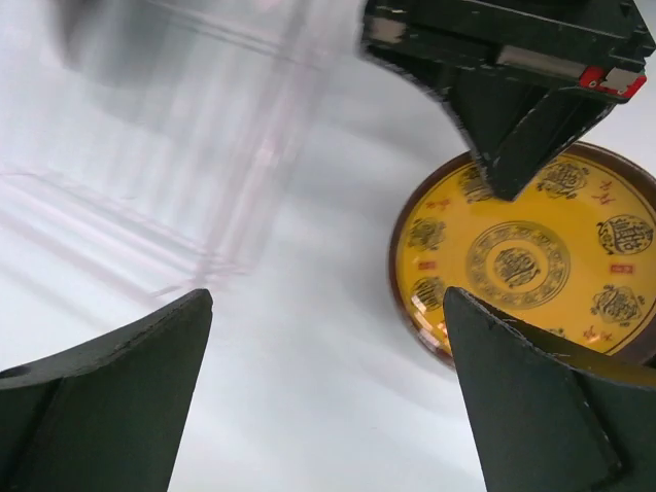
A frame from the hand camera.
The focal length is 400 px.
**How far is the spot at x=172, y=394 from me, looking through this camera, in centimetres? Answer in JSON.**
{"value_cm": 11.5}

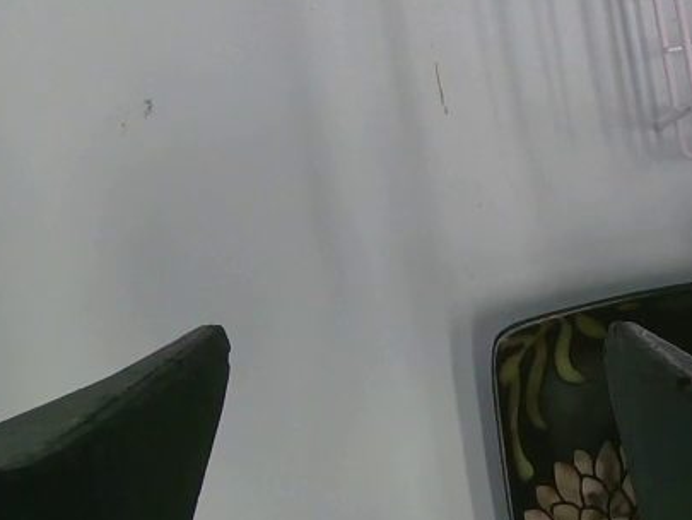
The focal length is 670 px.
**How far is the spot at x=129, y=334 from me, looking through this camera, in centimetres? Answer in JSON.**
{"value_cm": 33.0}

